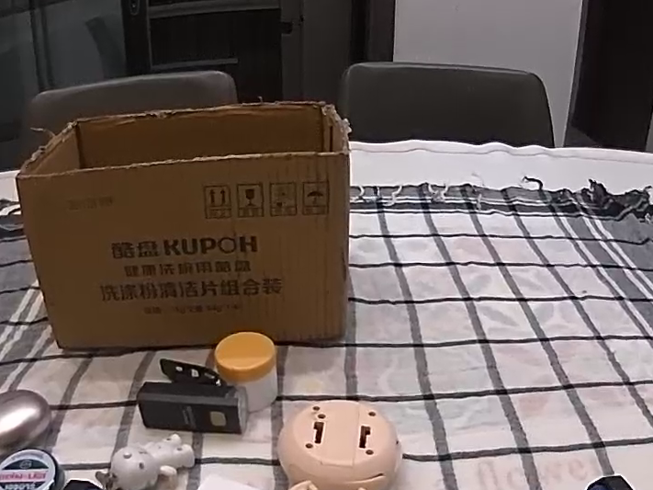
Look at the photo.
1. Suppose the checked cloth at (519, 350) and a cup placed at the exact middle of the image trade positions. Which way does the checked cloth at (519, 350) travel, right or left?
left
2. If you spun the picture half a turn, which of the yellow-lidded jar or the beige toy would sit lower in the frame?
the yellow-lidded jar
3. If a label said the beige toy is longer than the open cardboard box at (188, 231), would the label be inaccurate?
yes
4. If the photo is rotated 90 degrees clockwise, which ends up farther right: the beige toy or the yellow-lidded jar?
the yellow-lidded jar
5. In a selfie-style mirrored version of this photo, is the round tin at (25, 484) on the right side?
yes
